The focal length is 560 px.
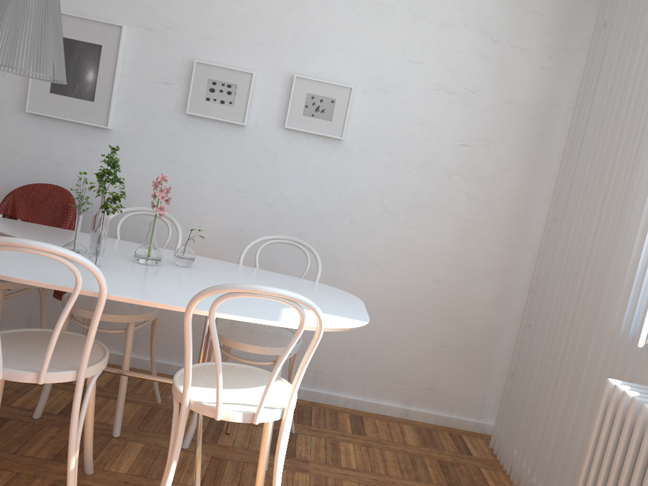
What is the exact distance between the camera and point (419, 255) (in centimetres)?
305

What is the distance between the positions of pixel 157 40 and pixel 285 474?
2201 mm

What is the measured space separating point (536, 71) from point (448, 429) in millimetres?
1985

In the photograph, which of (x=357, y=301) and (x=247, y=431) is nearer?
(x=357, y=301)

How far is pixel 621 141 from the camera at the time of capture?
7.46ft

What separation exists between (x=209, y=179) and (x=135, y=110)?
521mm

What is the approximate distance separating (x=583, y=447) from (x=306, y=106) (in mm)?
1990

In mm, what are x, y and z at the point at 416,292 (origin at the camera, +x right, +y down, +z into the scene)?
(505, 215, 3076)

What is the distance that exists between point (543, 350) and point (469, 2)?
178 centimetres

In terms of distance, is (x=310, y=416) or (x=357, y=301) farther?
(x=310, y=416)

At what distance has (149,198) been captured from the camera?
2.99m

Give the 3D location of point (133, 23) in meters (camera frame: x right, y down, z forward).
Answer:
(-0.97, -1.18, 2.87)

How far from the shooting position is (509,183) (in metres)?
3.00

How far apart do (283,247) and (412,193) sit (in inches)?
29.5

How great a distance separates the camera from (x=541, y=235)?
9.99 ft

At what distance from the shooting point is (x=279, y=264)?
3049 millimetres

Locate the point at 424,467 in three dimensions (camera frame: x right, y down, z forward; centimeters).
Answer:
(47, 101, 263)

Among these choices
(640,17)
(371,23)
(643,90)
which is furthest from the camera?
(371,23)

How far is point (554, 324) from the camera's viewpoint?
255 cm

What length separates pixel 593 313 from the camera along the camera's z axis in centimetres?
223

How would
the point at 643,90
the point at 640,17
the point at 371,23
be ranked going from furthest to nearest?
the point at 371,23
the point at 640,17
the point at 643,90

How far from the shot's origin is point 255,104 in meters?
2.93

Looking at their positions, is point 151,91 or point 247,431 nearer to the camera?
point 247,431
